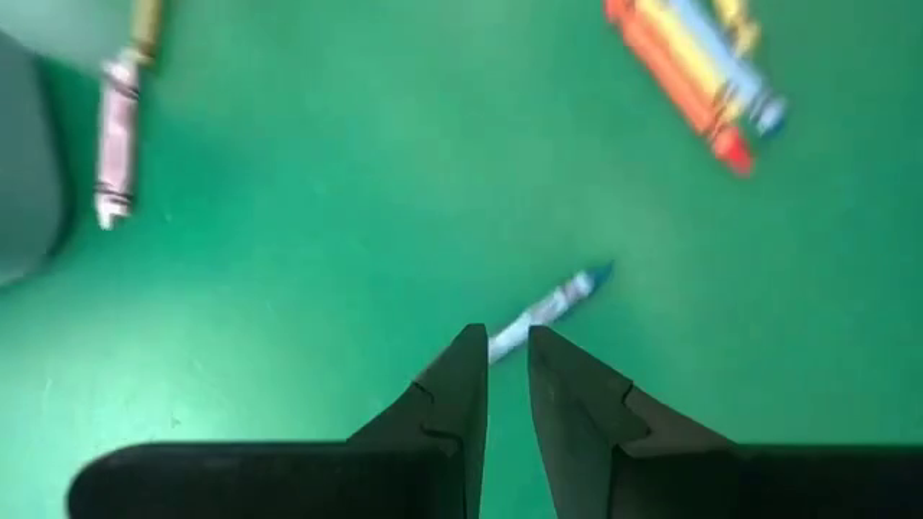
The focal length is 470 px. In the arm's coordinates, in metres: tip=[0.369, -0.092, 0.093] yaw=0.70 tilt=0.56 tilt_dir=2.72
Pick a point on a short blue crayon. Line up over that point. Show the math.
Short blue crayon: pixel (548, 306)
Spot straight below the gripper: (548, 340)
Offset right in the image ≈ 0.001 m
Offset up in the image ≈ 0.014 m
Image right, in the arm's axes = (cos(yaw), sin(yaw)) = (cos(0.70), sin(0.70)) = (0.765, 0.644)
Image up, in the arm's axes = (-sin(yaw), cos(yaw)) = (-0.644, 0.765)
Move = offset right × image right + offset up × image up = 0.001 × (0.765, 0.644) + 0.014 × (-0.644, 0.765) = (-0.008, 0.011) m
Goal = tip + move = (0.369, -0.092) + (-0.008, 0.011) = (0.361, -0.081) m
Distance to move = √((-0.008)² + 0.011²) = 0.014 m
Lined up before moving (within 0.02 m)? 0.014 < 0.02, so yes
